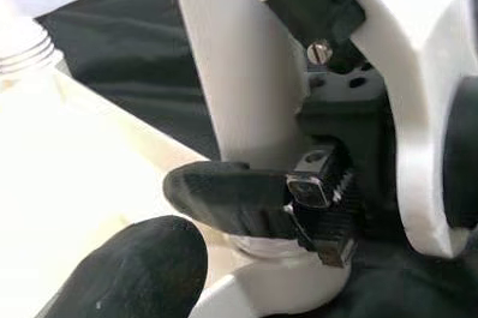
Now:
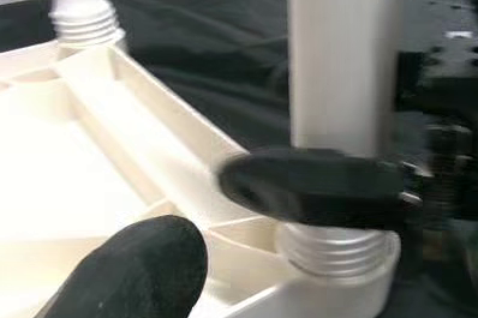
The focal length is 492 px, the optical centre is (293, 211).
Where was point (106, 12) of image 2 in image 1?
[38, 38]
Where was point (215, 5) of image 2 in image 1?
[165, 9]
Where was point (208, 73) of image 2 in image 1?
[163, 80]
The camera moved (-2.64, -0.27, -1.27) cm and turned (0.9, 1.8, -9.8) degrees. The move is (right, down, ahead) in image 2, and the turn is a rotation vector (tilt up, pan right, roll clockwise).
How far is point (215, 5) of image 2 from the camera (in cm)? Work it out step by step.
In image 1: (165, 9)
Lens distortion: small
Corrected for the turn = (165, 9) rotated by (-0.9, -1.8, 9.8) degrees = (185, -4)
Shift in x = 185 − 215 = -30 px
Pixels from centre = 185 − 293 = -108 px
Depth = (focal length × move right − pixels from centre × move ahead) ÷ shift = (492 × (-2.64) − (-108) × (-1.27)) ÷ (-30) = (-1298.88 − 137.16) ÷ (-30) = -1436.04 ÷ (-30) = 47.9 cm
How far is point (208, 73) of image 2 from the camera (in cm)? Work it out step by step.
In image 1: (163, 80)
Lens distortion: small
Corrected for the turn = (163, 80) rotated by (-0.9, -1.8, 9.8) degrees = (171, 66)
Shift in x = 171 − 208 = -37 px
Pixels from centre = 171 − 293 = -122 px
Depth = (focal length × move right − pixels from centre × move ahead) ÷ shift = (492 × (-2.64) − (-122) × (-1.27)) ÷ (-37) = (-1298.88 − 154.94) ÷ (-37) = -1453.82 ÷ (-37) = 39.3 cm
